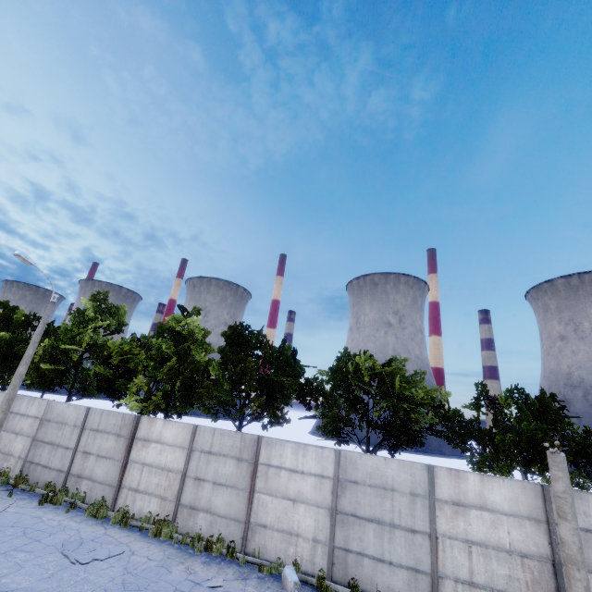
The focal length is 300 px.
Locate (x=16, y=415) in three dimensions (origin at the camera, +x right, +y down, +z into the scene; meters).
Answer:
(-14.90, 6.38, 15.77)

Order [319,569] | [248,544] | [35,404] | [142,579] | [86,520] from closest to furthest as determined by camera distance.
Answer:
[142,579] → [319,569] → [248,544] → [86,520] → [35,404]

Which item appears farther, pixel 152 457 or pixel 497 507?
pixel 152 457

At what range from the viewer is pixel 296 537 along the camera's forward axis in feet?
32.5

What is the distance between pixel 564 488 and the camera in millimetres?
7629

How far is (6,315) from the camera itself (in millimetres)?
22297

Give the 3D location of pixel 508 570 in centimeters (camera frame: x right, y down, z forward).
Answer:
(585, 756, 816)

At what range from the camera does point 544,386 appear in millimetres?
72125

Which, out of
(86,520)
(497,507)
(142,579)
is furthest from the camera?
(86,520)

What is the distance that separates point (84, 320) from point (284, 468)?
57.8 feet

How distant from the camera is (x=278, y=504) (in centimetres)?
1043

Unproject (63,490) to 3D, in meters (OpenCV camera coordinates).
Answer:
(-10.31, 8.63, 13.12)

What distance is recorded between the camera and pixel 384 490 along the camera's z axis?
969 centimetres

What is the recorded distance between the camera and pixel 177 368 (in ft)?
60.1

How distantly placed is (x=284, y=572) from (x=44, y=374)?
67.3 ft

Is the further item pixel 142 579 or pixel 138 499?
pixel 138 499

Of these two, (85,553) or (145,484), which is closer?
(85,553)

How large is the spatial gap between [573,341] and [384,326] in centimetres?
4198

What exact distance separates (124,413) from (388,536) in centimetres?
1181

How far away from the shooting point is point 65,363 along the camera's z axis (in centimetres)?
2045

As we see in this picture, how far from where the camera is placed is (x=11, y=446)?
15062mm

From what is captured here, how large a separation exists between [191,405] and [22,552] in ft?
29.3

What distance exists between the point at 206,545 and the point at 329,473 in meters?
4.81
